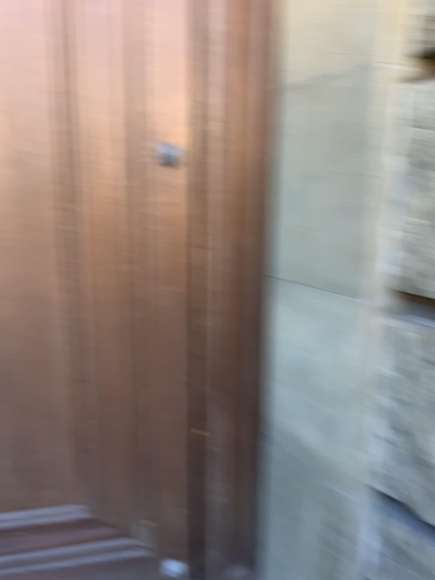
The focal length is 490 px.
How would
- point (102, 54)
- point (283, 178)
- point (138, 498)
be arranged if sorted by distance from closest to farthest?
point (102, 54), point (283, 178), point (138, 498)

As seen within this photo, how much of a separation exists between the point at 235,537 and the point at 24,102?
141cm

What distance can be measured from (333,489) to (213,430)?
38 cm

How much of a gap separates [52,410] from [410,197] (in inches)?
42.5

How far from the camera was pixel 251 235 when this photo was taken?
1385 millimetres

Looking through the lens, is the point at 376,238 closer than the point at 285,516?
Yes

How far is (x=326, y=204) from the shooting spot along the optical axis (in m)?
1.22

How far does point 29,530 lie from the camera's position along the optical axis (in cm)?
141

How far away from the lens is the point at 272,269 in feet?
4.69

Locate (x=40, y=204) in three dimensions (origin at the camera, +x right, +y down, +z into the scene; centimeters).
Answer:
(-46, -22, 126)

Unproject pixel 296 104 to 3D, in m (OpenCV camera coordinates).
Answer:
(0.21, -0.48, 1.28)

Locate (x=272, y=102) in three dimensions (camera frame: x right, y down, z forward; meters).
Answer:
(0.15, -0.51, 1.34)

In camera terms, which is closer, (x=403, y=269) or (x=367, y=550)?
(x=403, y=269)

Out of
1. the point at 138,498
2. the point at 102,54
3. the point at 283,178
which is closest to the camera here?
the point at 102,54

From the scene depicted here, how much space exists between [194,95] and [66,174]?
39 cm

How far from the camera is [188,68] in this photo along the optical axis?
1264 millimetres

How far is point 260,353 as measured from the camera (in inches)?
58.0

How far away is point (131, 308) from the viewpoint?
1360mm

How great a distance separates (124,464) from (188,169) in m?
0.88

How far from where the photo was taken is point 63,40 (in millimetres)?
1191

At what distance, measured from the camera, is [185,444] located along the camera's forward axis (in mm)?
1484

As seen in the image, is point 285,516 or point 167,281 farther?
point 285,516

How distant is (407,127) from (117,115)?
27.7 inches
